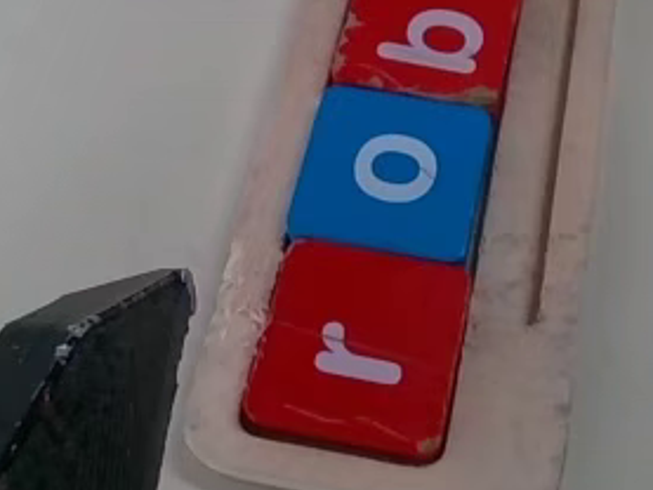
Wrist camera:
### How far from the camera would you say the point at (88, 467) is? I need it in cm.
7.7 cm

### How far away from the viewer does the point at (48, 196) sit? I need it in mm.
170 mm

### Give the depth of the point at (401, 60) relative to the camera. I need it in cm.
16.4 cm

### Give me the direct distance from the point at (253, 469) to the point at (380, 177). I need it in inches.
2.0 in

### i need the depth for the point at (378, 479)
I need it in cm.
13.8 cm

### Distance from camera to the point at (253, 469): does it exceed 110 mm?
yes

